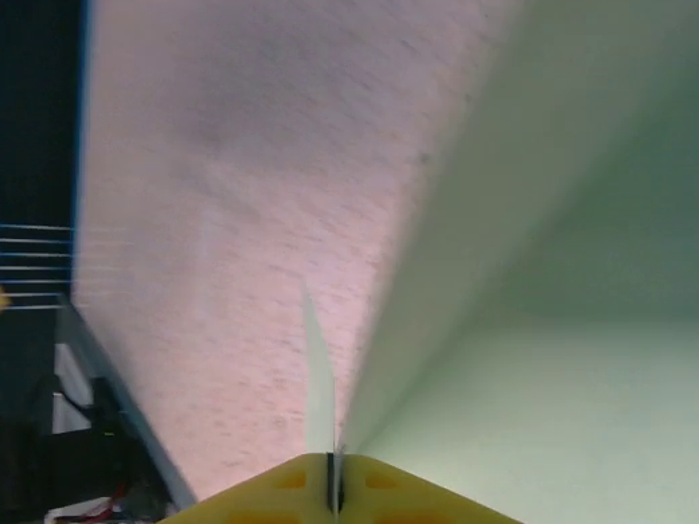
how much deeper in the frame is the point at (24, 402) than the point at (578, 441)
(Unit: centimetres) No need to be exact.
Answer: Approximately 56 centimeters.
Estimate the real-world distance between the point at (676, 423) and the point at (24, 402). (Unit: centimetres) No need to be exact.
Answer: Approximately 81 centimeters.
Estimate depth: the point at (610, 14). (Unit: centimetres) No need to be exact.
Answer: Approximately 15 centimeters.
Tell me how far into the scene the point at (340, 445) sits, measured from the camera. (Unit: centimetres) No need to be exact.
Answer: Approximately 23 centimeters.
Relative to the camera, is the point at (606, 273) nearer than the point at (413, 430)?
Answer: Yes.
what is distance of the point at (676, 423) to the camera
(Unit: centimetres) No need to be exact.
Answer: Approximately 13 centimeters.
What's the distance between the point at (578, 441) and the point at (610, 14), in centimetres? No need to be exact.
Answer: Approximately 12 centimeters.
